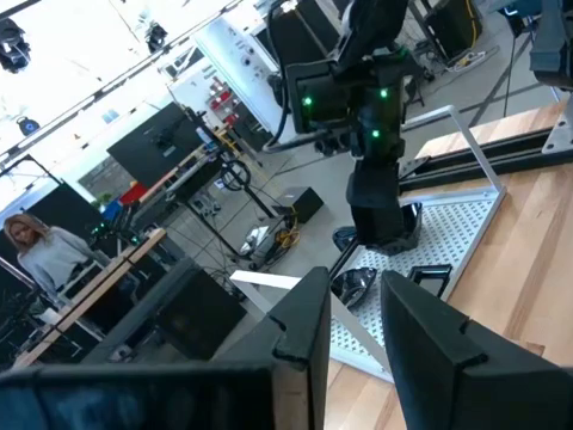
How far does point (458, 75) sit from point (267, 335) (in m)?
4.181

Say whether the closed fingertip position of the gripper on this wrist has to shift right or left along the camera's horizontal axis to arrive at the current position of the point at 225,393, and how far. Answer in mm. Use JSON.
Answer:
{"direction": "left", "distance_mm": 26}

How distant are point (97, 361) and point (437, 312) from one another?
3219 millimetres

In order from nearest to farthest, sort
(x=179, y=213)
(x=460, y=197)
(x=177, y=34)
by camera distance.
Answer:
1. (x=460, y=197)
2. (x=179, y=213)
3. (x=177, y=34)

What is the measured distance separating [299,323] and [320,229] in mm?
3060

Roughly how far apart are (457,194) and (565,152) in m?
0.158

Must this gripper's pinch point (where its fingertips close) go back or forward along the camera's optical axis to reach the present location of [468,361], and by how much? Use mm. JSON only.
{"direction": "back", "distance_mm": 51}

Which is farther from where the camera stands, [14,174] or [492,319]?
[14,174]

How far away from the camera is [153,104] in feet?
15.367

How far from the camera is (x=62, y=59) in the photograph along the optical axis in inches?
165.19

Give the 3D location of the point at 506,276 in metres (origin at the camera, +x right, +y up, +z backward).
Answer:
(0.250, -0.070, -0.415)

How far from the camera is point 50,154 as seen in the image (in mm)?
4213

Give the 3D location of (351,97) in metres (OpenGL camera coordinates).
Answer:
(0.072, 0.129, -0.422)

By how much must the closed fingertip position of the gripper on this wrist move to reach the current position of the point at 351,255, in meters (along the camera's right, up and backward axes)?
(0.095, -0.050, -0.564)

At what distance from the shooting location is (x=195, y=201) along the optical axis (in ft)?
11.807

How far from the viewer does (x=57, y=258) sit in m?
3.083

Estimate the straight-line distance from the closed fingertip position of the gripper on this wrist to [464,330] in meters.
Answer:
0.042

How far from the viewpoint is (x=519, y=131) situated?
606mm

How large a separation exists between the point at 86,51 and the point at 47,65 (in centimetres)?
40.5

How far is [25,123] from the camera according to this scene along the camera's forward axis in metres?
4.104

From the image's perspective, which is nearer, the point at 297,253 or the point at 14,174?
the point at 297,253

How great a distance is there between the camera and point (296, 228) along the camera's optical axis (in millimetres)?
3463

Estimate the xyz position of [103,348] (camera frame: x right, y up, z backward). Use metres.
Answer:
(-1.282, -0.938, -2.824)

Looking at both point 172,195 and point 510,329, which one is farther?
point 172,195

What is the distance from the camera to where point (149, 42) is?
4691 millimetres

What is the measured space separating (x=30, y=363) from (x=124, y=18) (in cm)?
368.6

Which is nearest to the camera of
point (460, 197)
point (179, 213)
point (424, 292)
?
point (424, 292)
